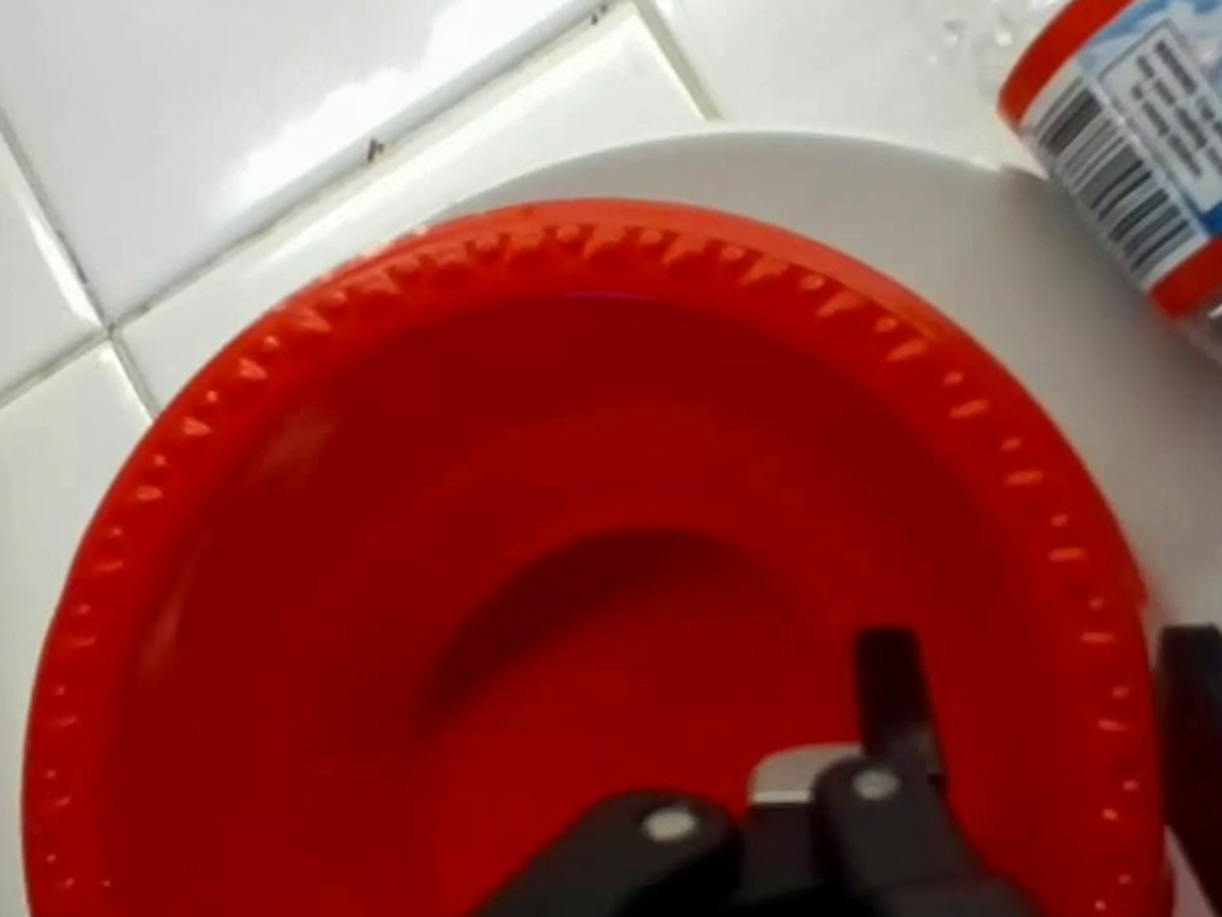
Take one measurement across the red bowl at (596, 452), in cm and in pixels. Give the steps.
Actual size ≈ 14.6 cm
Edges: (28, 741), (1130, 561)
Apparent size = sqrt((1130 - 28)^2 + (741 - 561)^2) = 1117 px
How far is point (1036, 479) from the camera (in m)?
0.172
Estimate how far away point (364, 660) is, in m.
0.213
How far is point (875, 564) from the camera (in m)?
0.199
